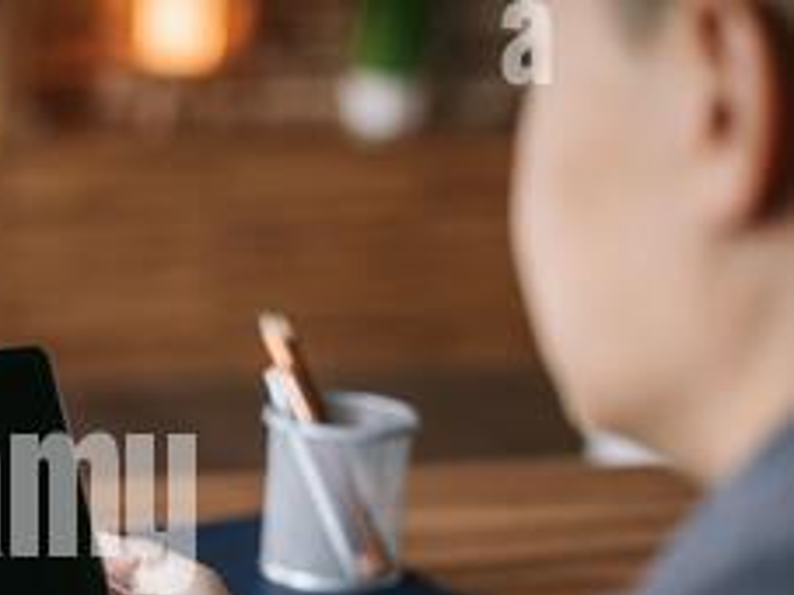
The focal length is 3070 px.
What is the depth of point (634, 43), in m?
1.025
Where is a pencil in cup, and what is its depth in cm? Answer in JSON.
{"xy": [327, 474], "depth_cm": 167.3}
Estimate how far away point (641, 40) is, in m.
1.024
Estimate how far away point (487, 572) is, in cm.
175.9
